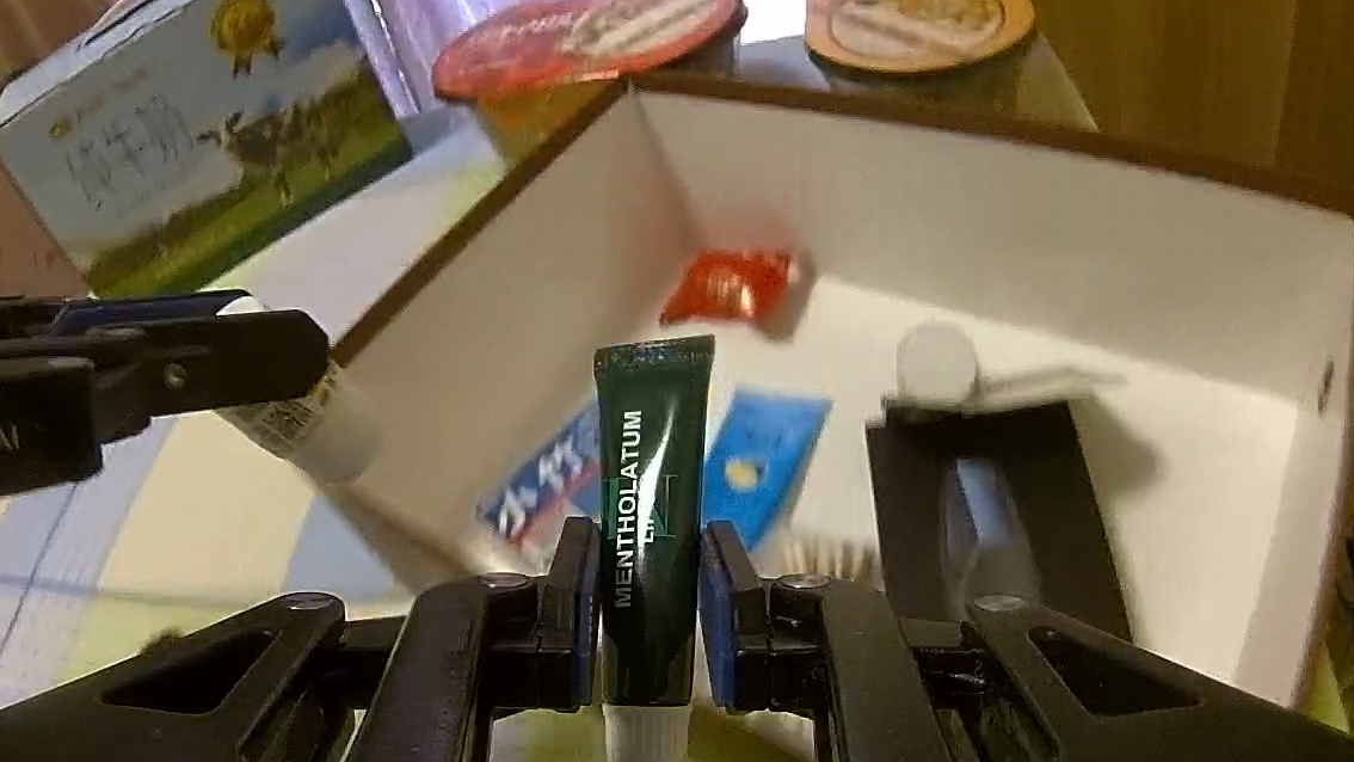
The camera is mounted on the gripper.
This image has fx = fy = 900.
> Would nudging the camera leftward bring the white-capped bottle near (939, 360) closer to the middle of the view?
no
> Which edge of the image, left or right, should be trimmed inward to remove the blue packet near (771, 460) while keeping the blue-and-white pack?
right
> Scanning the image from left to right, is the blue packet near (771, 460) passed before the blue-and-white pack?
no
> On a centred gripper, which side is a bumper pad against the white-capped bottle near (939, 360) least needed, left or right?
left
